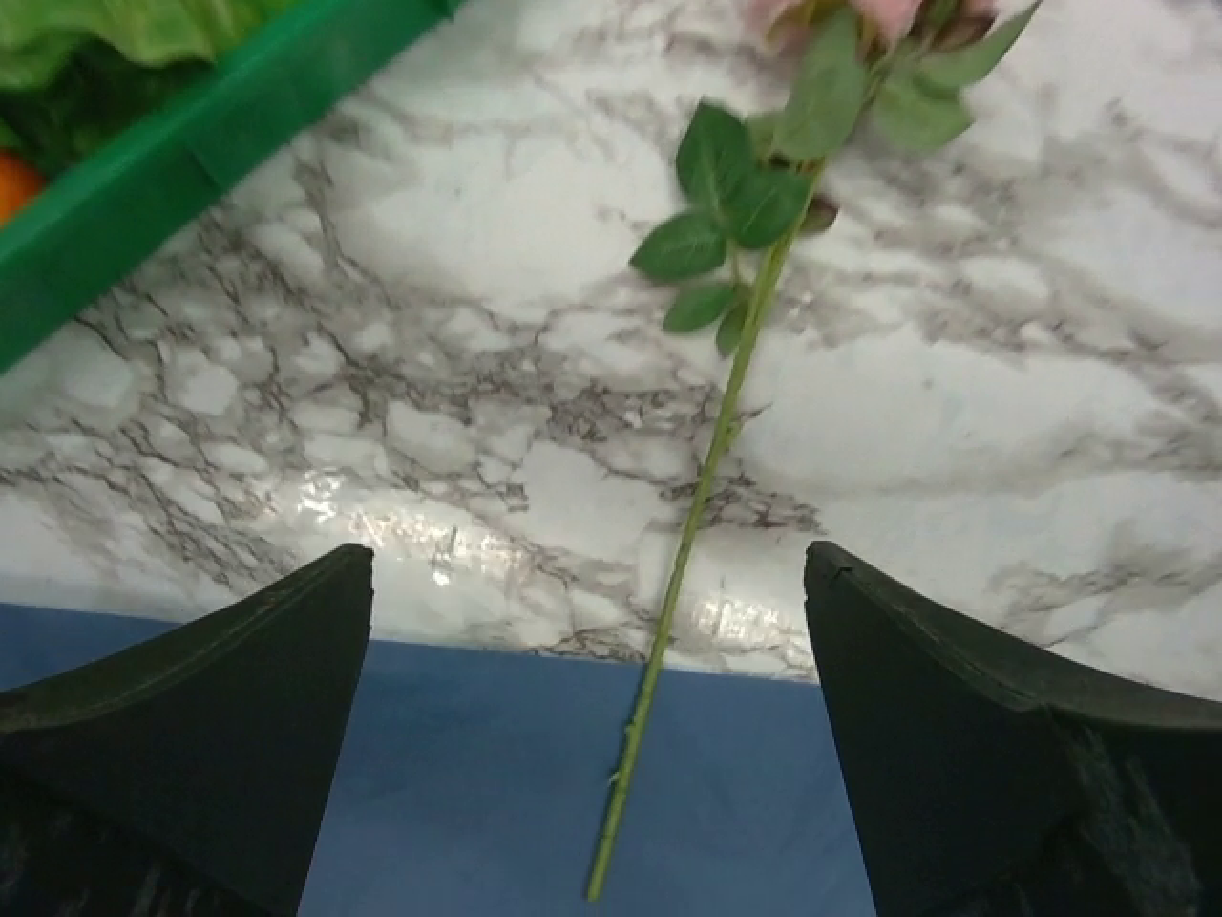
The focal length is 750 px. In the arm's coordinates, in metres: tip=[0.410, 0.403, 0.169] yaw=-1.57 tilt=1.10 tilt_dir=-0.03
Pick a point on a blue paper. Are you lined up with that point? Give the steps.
Blue paper: at (468, 797)
Spot straight below the gripper: (579, 599)
Gap right in the picture ≈ -0.042 m
Gap up in the picture ≈ -0.073 m
Picture right, in the arm's axes = (cos(yaw), sin(yaw)) = (cos(-1.57), sin(-1.57)) = (0.001, -1.000)
Picture up, in the arm's axes = (-sin(yaw), cos(yaw)) = (1.000, 0.001)
Move = gap right × picture right + gap up × picture up = -0.042 × (0.001, -1.000) + (-0.073) × (1.000, 0.001) = (-0.073, 0.042) m
Target = tip + move = (0.410, 0.403) + (-0.073, 0.042) = (0.337, 0.445) m
Distance to move = √((-0.073)² + 0.042²) = 0.084 m
Lined up (within 0.02 m)? 0.084 ≥ 0.02, so no
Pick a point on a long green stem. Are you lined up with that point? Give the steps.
Long green stem: at (774, 262)
Spot straight below the gripper: (579, 599)
Gap right in the picture ≈ 0.082 m
Gap up in the picture ≈ 0.138 m
Picture right, in the arm's axes = (cos(yaw), sin(yaw)) = (cos(-1.57), sin(-1.57)) = (0.001, -1.000)
Picture up, in the arm's axes = (-sin(yaw), cos(yaw)) = (1.000, 0.001)
Move = gap right × picture right + gap up × picture up = 0.082 × (0.001, -1.000) + 0.138 × (1.000, 0.001) = (0.138, -0.082) m
Target = tip + move = (0.410, 0.403) + (0.138, -0.082) = (0.548, 0.321) m
Distance to move = √(0.138² + (-0.082)²) = 0.161 m
Lined up (within 0.02 m)? 0.161 ≥ 0.02, so no
